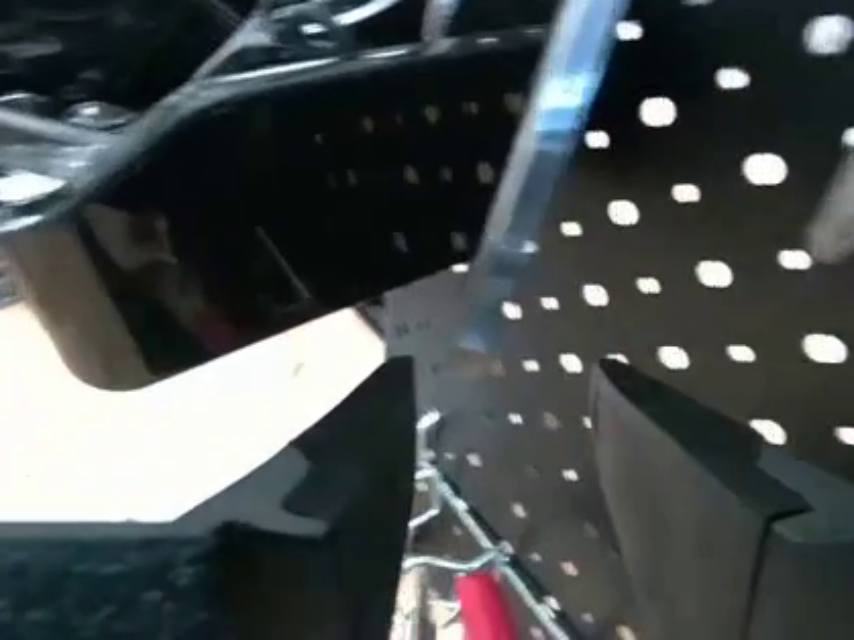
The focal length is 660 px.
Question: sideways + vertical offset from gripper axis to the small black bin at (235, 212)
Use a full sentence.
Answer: Aligning the claw with the small black bin at (235, 212) in the end effector's frame takes 4.4 centimetres to the left and 2.9 centimetres up.

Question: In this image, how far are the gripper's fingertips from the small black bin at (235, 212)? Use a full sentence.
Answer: Measured at the fingertips, my distance to the small black bin at (235, 212) is 5.2 centimetres.

